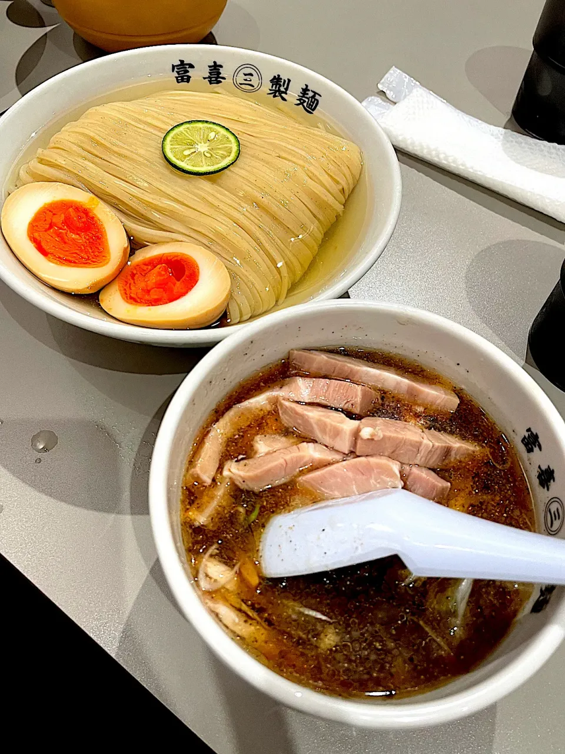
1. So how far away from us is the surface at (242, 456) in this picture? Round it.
Looks like 12 in.
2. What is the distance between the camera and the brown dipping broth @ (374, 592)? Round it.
The camera is 11 in from the brown dipping broth @ (374, 592).
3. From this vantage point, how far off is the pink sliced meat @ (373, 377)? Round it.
12 in.
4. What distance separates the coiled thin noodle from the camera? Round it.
I'd say 15 in.
